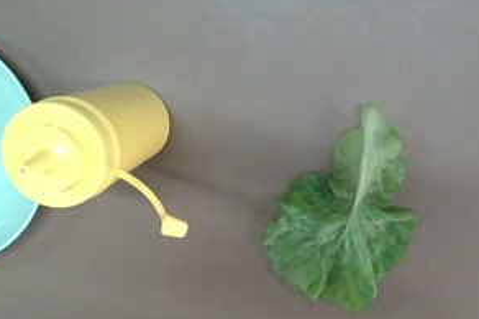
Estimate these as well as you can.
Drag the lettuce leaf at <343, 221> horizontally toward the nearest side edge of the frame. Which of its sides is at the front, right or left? Right.
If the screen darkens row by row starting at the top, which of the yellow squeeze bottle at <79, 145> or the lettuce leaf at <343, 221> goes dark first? The yellow squeeze bottle.
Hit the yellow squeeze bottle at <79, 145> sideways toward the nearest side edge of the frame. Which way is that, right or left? Left.
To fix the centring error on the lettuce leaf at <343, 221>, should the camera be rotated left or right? Right.
